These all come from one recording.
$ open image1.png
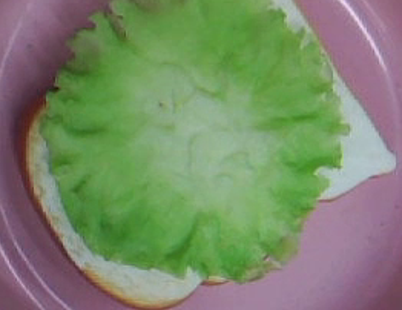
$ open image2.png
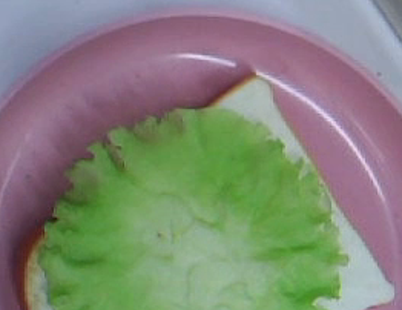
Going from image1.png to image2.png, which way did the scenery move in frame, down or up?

down

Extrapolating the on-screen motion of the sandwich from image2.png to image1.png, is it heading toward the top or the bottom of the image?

the top

